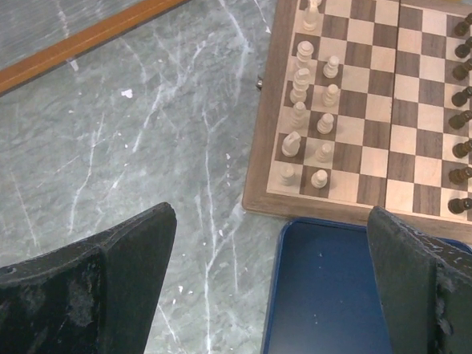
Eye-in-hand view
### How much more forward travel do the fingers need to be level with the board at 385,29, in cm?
30.2

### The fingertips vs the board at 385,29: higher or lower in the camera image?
lower

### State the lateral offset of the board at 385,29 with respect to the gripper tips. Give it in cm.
12.2 right

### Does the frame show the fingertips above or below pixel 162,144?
below

